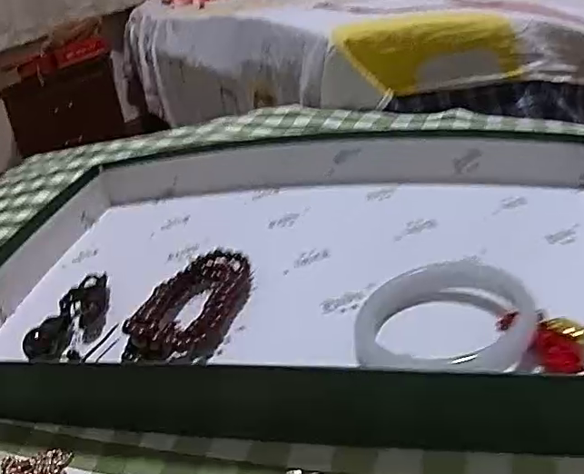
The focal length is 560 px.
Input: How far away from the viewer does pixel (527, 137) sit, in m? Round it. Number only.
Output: 0.31
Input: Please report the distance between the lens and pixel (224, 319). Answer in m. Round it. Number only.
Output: 0.24
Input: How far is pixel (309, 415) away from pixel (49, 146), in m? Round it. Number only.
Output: 2.22
